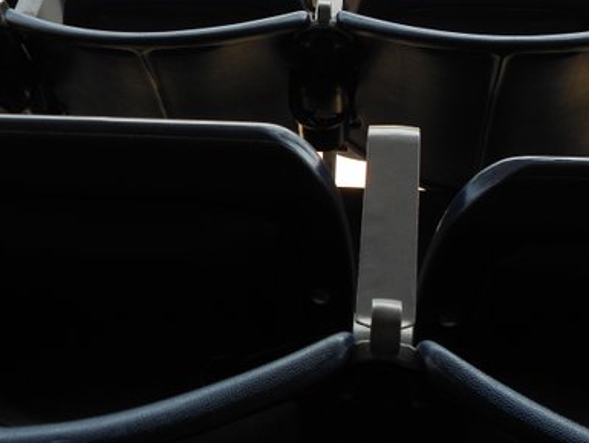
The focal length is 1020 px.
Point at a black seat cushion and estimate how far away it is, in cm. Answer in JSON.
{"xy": [109, 258], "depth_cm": 95.2}
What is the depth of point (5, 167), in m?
0.915
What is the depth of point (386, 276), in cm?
91.0
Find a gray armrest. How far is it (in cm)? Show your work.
Position in the image: (387, 239)
Edge pixels: (384, 353), (393, 126)
Span in the image = sqrt((393 - 384)^2 + (353 - 126)^2) = 227 px
True span: about 20.9 cm
Distance = focal length * true span / span in the image = 1020 * 20.9 / 227 = 93.9 cm
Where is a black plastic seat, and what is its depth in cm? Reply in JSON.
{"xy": [497, 65], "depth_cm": 138.1}
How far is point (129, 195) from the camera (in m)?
0.919
